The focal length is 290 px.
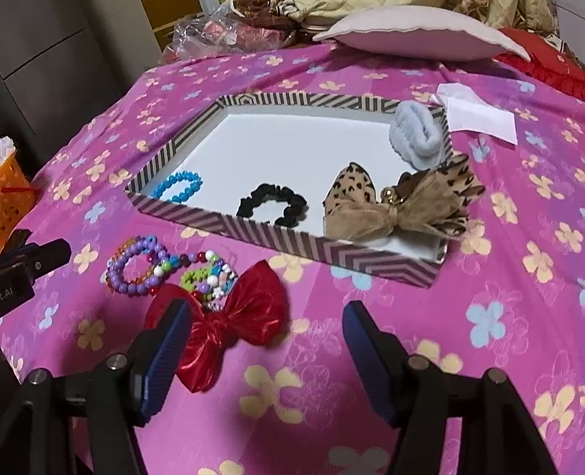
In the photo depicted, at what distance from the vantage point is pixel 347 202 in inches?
9.14

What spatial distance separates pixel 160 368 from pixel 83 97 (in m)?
1.517

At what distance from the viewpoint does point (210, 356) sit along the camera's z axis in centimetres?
18.5

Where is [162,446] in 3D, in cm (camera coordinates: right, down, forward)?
(-8.9, 15.4, 15.2)

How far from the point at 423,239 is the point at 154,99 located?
66.5cm

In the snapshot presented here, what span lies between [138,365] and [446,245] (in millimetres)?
189

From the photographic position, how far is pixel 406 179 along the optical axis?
0.828 ft

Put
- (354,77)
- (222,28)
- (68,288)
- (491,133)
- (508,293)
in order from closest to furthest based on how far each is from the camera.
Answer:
(508,293) → (68,288) → (491,133) → (354,77) → (222,28)

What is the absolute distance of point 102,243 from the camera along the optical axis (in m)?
0.297

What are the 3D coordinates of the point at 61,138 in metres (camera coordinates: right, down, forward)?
(-1.053, -0.459, 0.955)

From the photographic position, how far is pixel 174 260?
9.78 inches

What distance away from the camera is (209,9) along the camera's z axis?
96.9 cm

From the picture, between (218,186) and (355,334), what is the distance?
260 millimetres

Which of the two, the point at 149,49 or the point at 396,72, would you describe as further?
the point at 149,49

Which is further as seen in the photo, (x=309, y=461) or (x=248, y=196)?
(x=248, y=196)

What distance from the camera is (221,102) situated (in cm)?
41.1

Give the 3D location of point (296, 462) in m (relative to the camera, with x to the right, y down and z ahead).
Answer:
(0.007, 0.143, 0.142)

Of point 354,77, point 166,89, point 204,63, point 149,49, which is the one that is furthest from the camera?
point 149,49

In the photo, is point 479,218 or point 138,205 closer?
point 479,218

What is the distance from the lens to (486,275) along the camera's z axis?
0.197 m

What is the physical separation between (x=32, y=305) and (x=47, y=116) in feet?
3.721

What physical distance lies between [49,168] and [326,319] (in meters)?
0.722

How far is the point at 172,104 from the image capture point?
1.784ft
